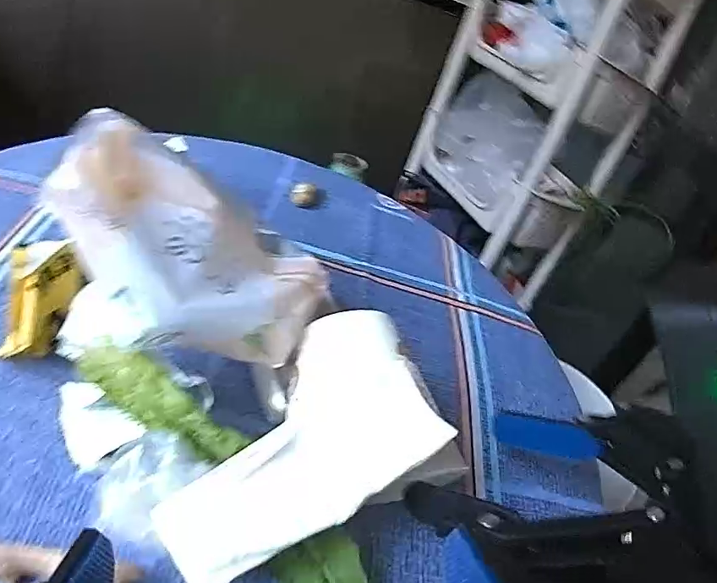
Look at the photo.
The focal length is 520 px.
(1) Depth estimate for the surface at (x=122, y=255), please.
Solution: 18.0cm
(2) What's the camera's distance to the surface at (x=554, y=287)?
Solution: 113.2cm
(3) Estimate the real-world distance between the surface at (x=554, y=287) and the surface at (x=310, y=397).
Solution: 102.7cm
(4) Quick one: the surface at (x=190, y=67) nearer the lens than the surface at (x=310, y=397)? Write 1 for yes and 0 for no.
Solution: 0
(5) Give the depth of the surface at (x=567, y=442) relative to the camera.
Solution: 24.3cm
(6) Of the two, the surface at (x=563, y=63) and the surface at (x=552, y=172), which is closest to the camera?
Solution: The surface at (x=563, y=63)
